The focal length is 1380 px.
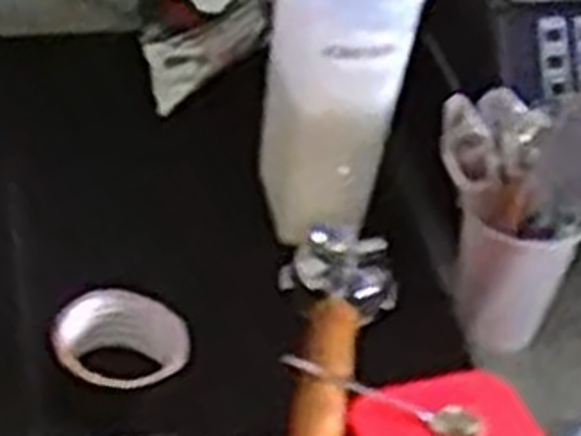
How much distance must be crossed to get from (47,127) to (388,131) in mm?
299

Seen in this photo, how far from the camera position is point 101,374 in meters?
0.87

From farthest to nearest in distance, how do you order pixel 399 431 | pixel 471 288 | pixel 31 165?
pixel 31 165 > pixel 471 288 > pixel 399 431

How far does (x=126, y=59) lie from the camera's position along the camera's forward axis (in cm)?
111.9

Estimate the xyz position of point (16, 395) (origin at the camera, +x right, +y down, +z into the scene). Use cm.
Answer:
(-17.1, 11.1, 85.5)

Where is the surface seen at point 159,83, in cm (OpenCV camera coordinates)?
(-10.5, -10.9, 111.8)

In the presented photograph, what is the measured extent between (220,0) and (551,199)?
13.53 inches

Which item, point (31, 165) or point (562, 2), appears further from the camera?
point (31, 165)

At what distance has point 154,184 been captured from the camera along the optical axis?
1072 millimetres

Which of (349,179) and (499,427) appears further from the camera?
(349,179)

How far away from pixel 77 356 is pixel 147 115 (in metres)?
0.32

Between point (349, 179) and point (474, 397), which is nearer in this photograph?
point (474, 397)

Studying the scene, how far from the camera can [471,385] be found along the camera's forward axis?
0.89 metres

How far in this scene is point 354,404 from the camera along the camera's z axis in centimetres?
85.4

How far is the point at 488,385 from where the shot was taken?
88.5cm

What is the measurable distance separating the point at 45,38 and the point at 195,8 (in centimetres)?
14.2

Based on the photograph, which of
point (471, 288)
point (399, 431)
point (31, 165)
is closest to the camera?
point (399, 431)

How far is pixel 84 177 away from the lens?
107.6cm

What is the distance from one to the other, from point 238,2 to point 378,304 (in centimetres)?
28.7

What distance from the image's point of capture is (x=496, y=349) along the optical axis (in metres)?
0.96

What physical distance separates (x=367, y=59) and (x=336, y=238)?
119mm

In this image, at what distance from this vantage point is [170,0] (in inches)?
42.64

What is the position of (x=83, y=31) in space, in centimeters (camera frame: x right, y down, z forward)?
(-17.7, -16.0, 118.0)
